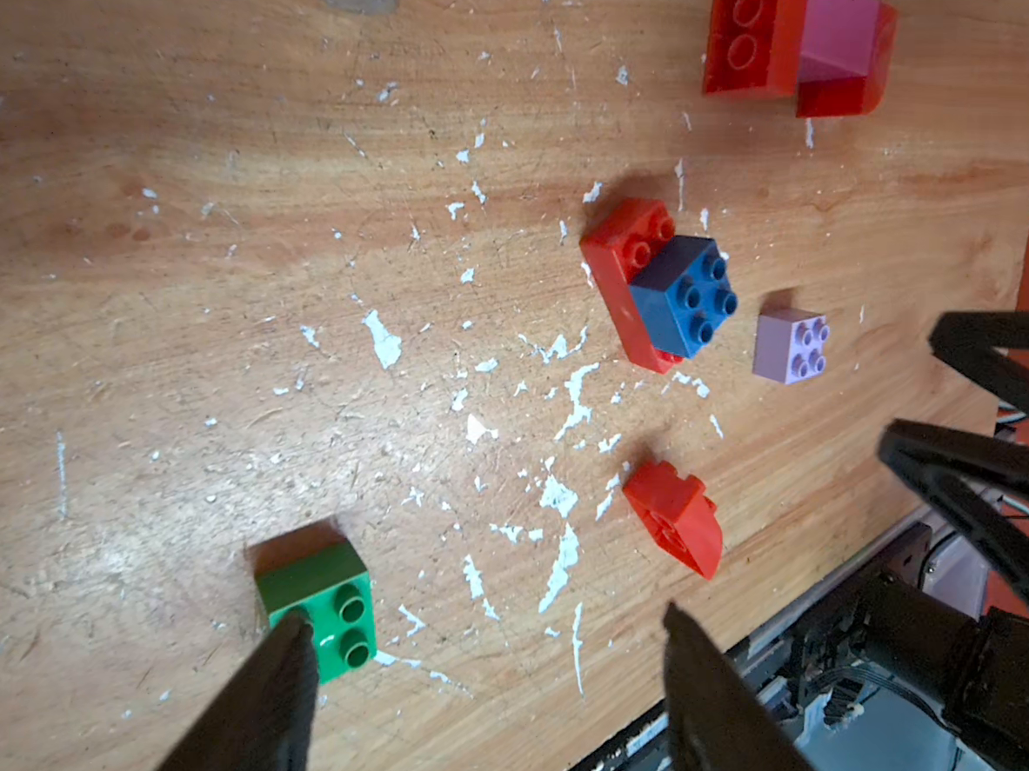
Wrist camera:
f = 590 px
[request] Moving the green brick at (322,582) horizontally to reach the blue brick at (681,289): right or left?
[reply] Right.
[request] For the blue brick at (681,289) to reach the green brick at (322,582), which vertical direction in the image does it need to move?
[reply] Down.
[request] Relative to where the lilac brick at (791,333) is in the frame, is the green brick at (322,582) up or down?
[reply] Down.
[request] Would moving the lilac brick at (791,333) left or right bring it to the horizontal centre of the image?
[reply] Left.
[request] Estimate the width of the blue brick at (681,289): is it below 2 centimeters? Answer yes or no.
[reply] No.
